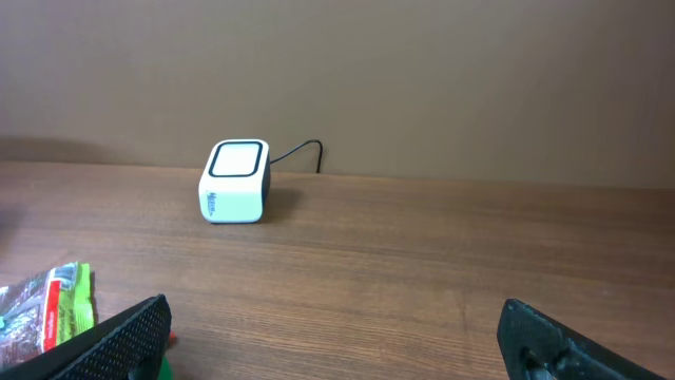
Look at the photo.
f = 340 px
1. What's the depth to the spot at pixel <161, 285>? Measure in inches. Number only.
15
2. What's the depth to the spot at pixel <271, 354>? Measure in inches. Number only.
12
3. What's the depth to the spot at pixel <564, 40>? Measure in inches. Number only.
19
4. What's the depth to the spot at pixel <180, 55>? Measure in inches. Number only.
23
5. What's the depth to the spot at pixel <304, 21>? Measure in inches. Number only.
21
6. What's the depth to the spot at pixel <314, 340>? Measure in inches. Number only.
12
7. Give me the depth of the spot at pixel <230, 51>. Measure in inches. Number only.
22
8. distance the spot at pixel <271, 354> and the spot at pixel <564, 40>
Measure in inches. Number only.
22
